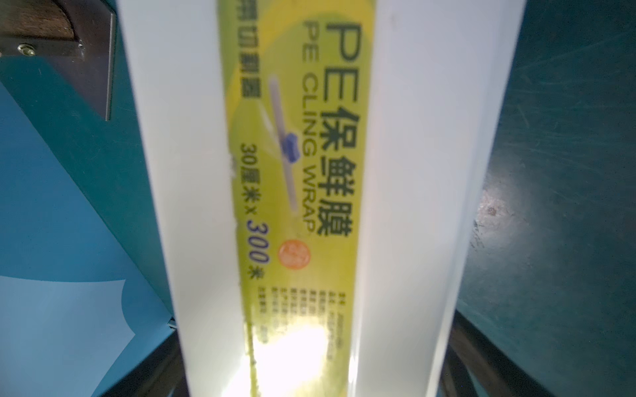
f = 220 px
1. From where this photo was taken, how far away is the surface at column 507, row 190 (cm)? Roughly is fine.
15 cm.
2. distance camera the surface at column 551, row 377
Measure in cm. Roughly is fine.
20 cm.
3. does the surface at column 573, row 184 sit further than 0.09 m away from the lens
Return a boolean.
True
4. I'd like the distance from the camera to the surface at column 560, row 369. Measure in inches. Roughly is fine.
8 in.
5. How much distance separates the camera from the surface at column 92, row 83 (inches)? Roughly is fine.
11 in.
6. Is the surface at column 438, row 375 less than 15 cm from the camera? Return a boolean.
True
